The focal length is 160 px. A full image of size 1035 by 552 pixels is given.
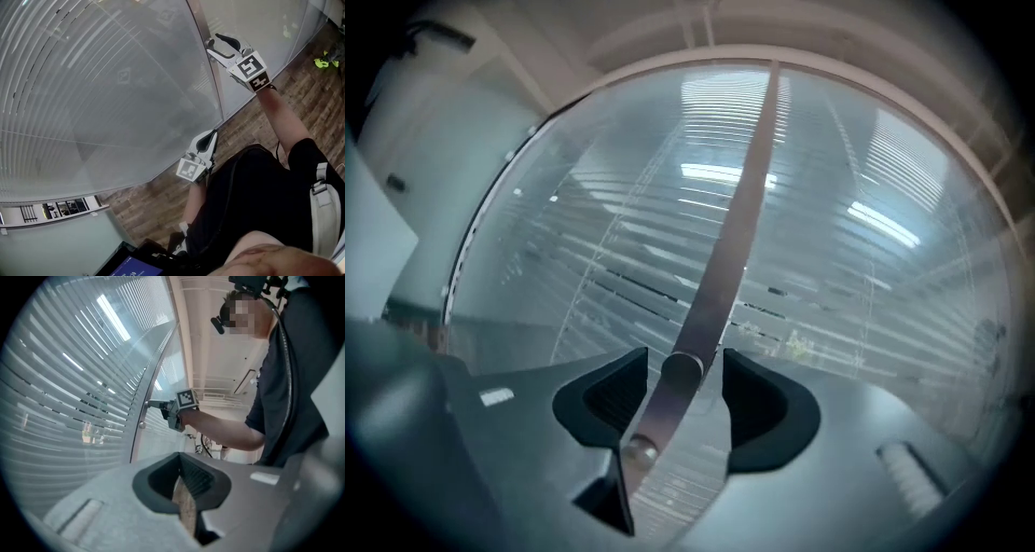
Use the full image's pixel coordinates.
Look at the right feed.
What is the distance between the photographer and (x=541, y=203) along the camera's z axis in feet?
1.171
